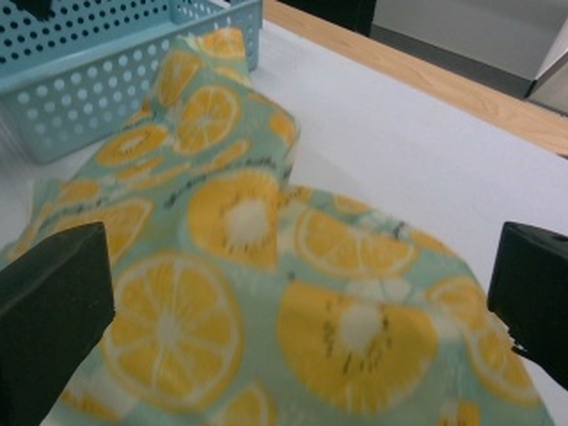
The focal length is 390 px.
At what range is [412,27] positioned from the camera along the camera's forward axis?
175.6 cm

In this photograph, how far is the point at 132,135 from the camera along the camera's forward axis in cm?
25.0

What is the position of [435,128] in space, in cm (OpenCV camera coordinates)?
(14.9, -8.3, 38.7)

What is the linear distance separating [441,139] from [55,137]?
1.179ft

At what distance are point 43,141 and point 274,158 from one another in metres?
0.269

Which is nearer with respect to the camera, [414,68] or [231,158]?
[231,158]

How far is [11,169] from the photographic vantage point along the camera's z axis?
1.136ft

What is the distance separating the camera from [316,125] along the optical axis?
0.392 m

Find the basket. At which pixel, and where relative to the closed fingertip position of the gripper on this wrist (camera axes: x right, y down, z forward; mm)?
(93, 61), offset (-165, -136, 206)

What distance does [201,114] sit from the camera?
223 mm

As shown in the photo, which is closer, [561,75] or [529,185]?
[529,185]

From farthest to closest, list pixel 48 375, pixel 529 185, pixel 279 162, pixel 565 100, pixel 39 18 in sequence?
pixel 565 100 → pixel 529 185 → pixel 39 18 → pixel 279 162 → pixel 48 375

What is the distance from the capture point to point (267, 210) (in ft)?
0.491

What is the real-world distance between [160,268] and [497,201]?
29.1 cm

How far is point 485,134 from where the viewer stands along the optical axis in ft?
1.256

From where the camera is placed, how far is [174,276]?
13.5cm

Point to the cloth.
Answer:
(261, 258)

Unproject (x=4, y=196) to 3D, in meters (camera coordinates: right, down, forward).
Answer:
(-0.245, -0.015, 0.324)

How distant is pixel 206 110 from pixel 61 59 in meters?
0.375
